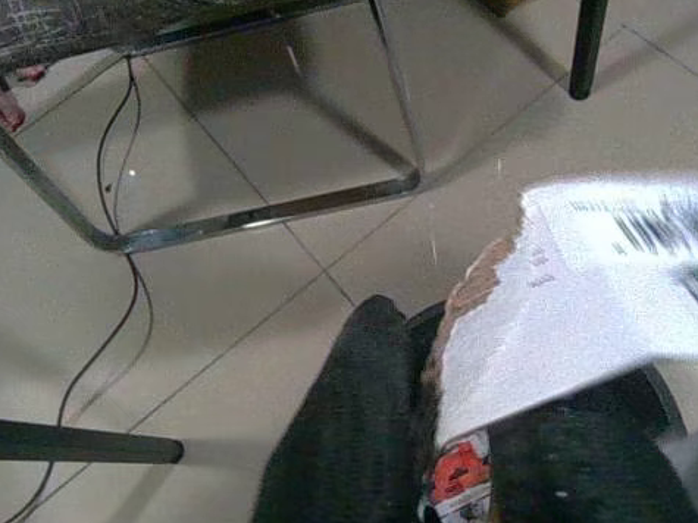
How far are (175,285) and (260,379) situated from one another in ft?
0.597

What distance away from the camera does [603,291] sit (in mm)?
73

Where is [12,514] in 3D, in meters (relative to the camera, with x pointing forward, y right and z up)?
(0.759, -0.413, -0.312)

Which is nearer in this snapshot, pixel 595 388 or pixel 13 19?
pixel 595 388

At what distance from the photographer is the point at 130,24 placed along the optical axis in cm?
49.1

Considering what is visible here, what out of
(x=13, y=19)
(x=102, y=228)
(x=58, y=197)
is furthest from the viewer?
(x=102, y=228)

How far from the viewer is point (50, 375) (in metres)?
0.816

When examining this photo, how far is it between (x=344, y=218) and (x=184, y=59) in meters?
0.385

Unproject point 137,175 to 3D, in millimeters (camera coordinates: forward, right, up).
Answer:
(904, -308, 125)

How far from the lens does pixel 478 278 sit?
8.9 centimetres

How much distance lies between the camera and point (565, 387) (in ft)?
0.211

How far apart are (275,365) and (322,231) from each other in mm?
186

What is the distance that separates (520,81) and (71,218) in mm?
614

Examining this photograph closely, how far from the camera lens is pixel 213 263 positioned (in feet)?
2.709

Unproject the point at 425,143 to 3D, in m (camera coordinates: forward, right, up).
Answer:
(0.822, 0.105, 0.161)

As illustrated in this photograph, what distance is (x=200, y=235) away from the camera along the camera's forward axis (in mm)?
840

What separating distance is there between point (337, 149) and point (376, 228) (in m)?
0.136

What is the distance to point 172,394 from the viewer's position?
0.773 metres

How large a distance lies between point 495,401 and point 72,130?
1.014 m

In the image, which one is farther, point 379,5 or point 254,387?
point 254,387

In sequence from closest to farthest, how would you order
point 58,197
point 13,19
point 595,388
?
point 595,388
point 13,19
point 58,197

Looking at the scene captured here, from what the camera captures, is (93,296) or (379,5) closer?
(379,5)

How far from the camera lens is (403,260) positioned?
30.36 inches
